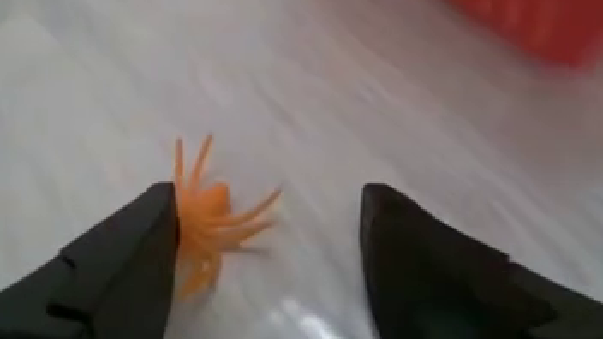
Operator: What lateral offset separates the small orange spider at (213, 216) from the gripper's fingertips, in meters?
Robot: 0.012 m to the left
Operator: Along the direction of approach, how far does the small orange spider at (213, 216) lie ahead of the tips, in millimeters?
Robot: approximately 5 mm
